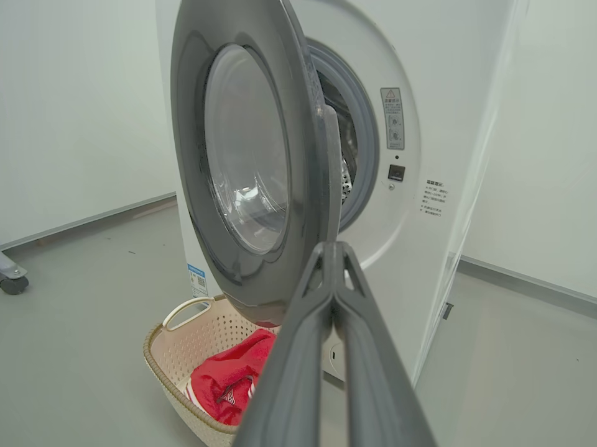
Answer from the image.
Does the cream basket at (171,347) or the white washing machine at (421,143) sit farther from the camera? Answer in JSON.
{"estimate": "cream basket"}
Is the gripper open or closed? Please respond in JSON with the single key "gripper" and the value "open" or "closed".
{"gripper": "closed"}
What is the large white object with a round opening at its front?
It is a front-loading washing machine.
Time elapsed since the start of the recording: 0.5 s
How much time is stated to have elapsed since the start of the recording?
The stated elapsed time is 0.5 s.
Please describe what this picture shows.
A grey gripper is positioned in front of a white washing machine with its round door open, beside a cream basket containing red fabric on a grey floor.
